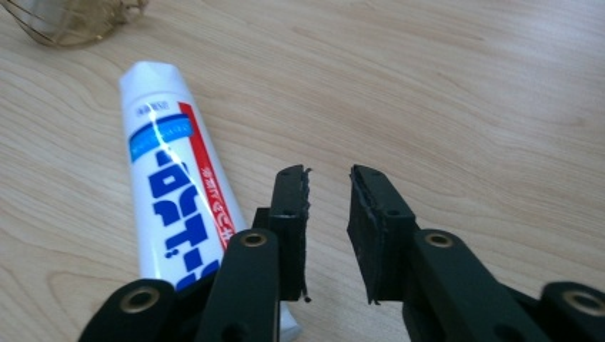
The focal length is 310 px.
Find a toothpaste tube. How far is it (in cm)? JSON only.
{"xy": [190, 218], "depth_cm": 13.3}
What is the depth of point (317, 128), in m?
0.196
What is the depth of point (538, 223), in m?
0.167
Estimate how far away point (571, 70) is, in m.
0.233
